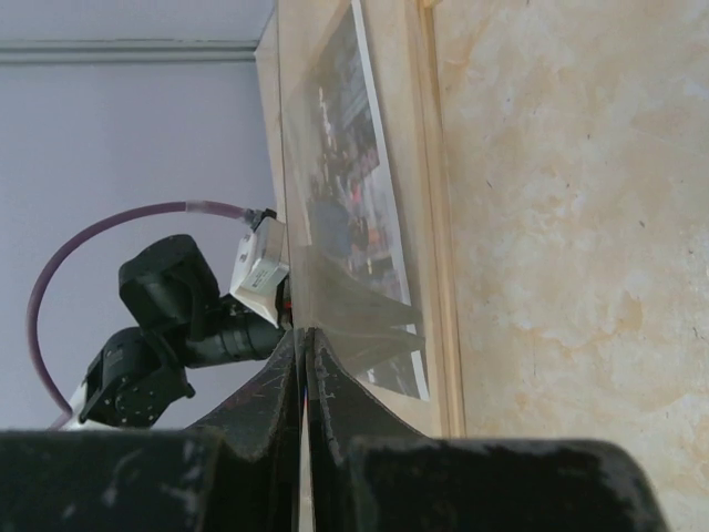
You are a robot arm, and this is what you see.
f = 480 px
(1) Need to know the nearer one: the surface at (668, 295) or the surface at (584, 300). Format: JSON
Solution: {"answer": "surface at (668, 295)"}
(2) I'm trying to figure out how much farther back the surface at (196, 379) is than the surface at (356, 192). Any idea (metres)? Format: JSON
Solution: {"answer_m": 0.339}
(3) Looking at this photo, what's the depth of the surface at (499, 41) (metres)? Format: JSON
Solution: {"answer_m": 0.313}
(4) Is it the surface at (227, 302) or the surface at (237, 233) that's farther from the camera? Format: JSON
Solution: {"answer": "surface at (237, 233)"}
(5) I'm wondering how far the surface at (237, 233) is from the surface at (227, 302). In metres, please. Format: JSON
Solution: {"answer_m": 0.508}
